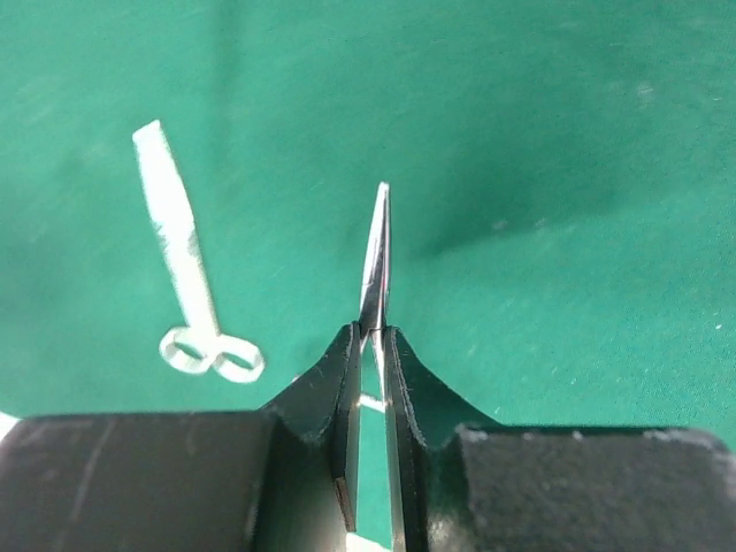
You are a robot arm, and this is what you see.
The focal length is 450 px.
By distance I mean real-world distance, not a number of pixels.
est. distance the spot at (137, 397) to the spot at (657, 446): 30.9 cm
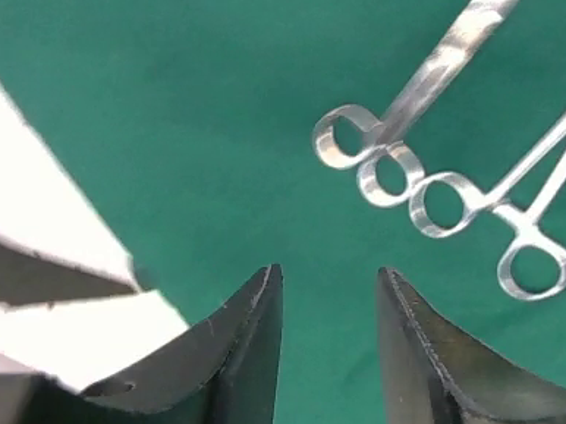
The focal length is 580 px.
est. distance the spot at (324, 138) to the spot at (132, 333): 24.5 cm
